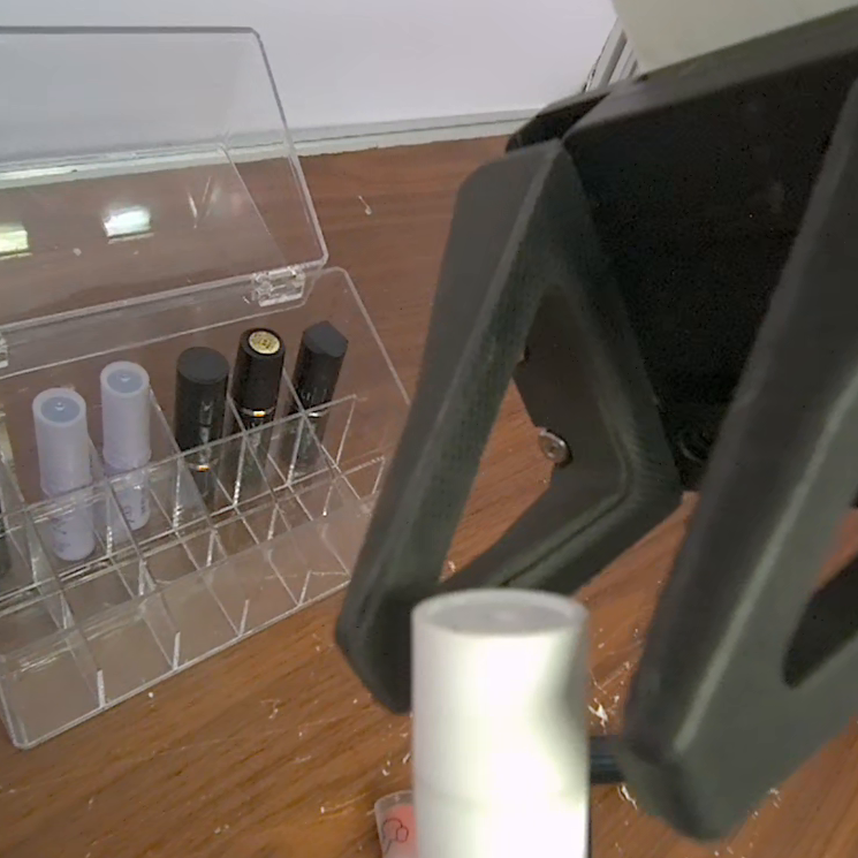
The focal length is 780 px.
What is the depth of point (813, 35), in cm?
9.8
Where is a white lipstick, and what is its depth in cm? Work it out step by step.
Pixel: (496, 761)
Endpoints: (417, 845), (587, 845)
Apparent size = 587 - 417 = 170 px
Physical size ≈ 1.7 cm
Depth = focal length × physical size / apparent size = 780 × 1.7 / 170 = 7.8 cm
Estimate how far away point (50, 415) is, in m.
0.285
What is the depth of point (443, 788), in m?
0.075
